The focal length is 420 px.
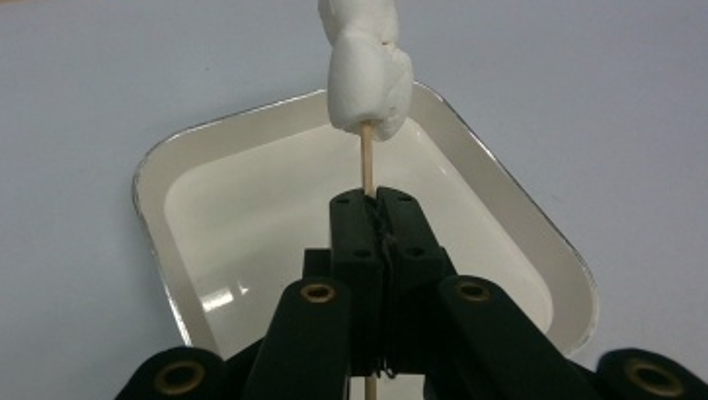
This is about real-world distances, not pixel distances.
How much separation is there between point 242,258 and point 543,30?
0.847 ft

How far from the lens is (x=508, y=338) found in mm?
62

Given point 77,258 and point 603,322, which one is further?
point 603,322

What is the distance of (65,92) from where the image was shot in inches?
7.92

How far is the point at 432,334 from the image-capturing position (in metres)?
0.07

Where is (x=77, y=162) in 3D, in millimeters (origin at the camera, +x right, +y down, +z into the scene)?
(-124, -17, 181)

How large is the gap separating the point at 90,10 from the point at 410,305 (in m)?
0.26

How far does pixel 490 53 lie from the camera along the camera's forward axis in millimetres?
274

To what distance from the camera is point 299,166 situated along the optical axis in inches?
7.78

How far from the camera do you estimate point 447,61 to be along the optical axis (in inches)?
10.35

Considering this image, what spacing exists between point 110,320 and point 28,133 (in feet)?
0.34

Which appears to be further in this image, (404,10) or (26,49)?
(404,10)

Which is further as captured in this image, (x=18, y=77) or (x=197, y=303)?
(x=18, y=77)

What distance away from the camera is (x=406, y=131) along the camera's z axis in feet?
0.73

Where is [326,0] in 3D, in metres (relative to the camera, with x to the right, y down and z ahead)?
(-0.006, -0.044, 0.095)

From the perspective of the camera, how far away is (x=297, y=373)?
54 millimetres

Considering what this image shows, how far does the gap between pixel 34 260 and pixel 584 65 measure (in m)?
0.32

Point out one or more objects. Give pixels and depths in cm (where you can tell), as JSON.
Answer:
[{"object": "white rectangular tray", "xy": [211, 162], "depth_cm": 19.0}, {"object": "thin wooden skewer", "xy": [365, 166]}]
